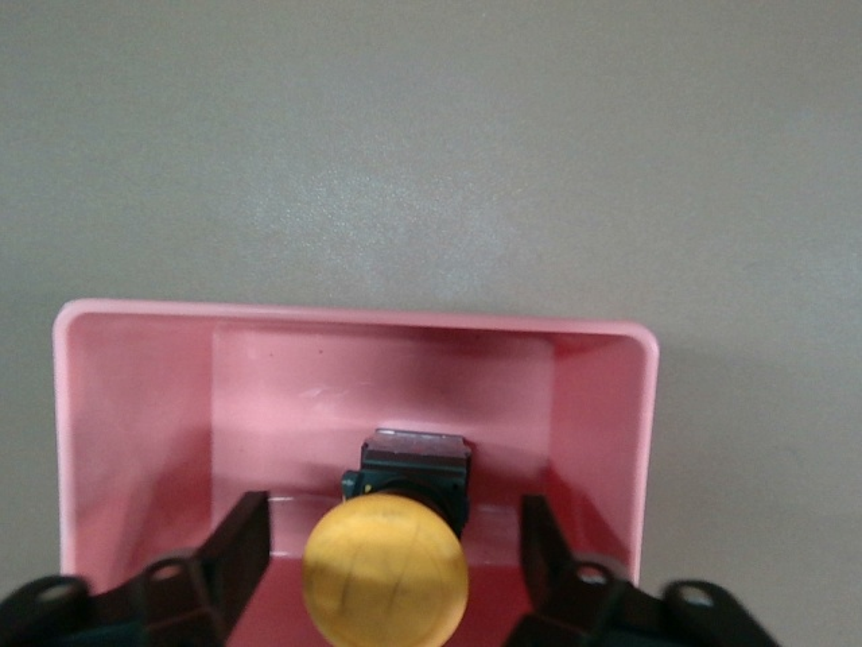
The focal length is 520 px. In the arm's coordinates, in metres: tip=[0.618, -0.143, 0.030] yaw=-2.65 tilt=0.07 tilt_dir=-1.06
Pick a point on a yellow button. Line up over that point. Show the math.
Yellow button: pixel (387, 574)
Spot straight below the gripper: (400, 515)
Gap right in the image ≈ -0.001 m
Gap up in the image ≈ 0.007 m (as if seen from straight overhead; perspective puts the point's pixel below the landing spot)
Image right, in the arm's axes = (cos(yaw), sin(yaw)) = (cos(-2.65), sin(-2.65)) = (-0.882, -0.472)
Image up, in the arm's axes = (-sin(yaw), cos(yaw)) = (0.472, -0.882)
Move = gap right · image right + gap up · image up = -0.001 · (-0.882, -0.472) + 0.007 · (0.472, -0.882) = (0.004, -0.006) m
Target = tip + move = (0.618, -0.143) + (0.004, -0.006) = (0.622, -0.149) m
Distance to move = √(0.004² + (-0.006)²) = 0.007 m
Already lined up (within 0.02 m)? 0.007 < 0.02, so yes
